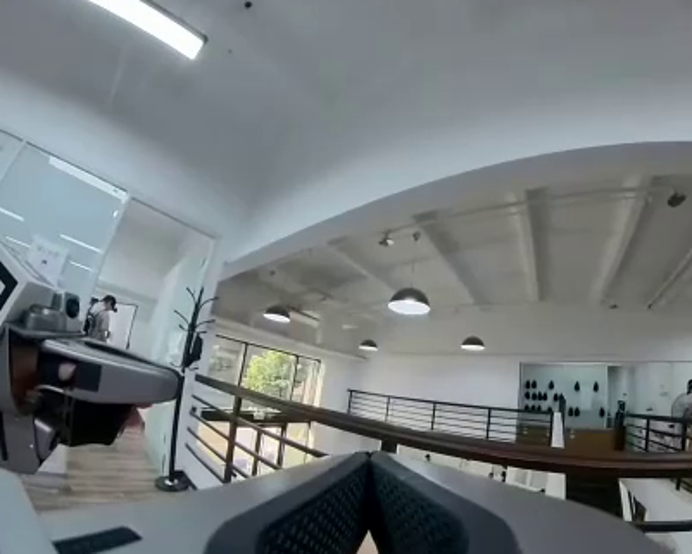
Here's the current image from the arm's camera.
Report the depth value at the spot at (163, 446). From the viewpoint of this photo, the spot at (163, 446) is 5.9 feet away.
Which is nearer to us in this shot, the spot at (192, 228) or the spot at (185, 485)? Checking the spot at (192, 228) against the spot at (185, 485), the one with less depth is the spot at (185, 485).
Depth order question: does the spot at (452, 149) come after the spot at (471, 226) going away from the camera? nope
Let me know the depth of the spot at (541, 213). Seen from the camera, the spot at (541, 213) lies at a depth of 10.5 feet.
